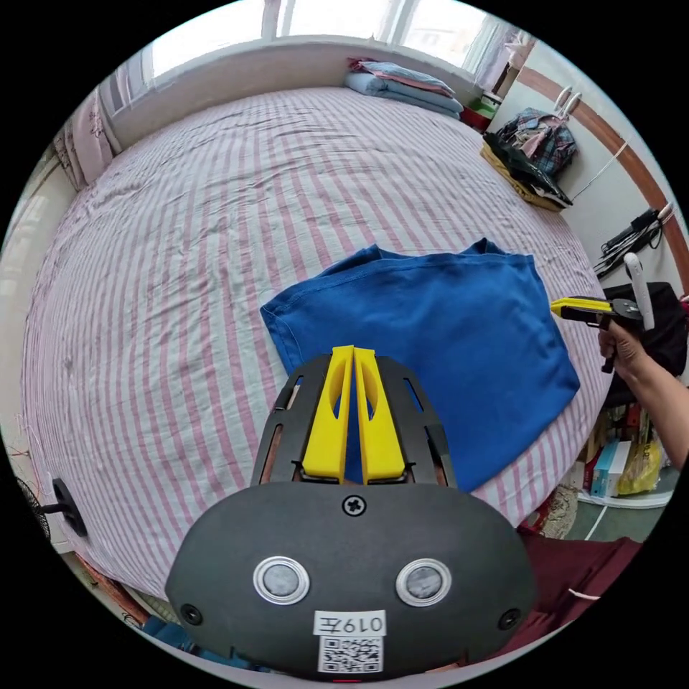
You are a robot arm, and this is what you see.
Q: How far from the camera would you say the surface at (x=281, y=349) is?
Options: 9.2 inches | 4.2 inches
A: 9.2 inches
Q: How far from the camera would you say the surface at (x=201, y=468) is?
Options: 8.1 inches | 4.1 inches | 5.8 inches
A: 8.1 inches
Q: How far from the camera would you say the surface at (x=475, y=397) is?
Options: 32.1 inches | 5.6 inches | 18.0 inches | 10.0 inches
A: 10.0 inches
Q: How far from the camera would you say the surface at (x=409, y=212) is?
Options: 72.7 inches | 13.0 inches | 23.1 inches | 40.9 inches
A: 13.0 inches
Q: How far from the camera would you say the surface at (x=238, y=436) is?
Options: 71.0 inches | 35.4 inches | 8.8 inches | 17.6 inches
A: 8.8 inches
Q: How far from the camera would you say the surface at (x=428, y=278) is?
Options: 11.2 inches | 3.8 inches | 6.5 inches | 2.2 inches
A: 11.2 inches
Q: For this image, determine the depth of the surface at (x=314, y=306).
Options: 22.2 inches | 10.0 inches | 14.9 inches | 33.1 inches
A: 10.0 inches
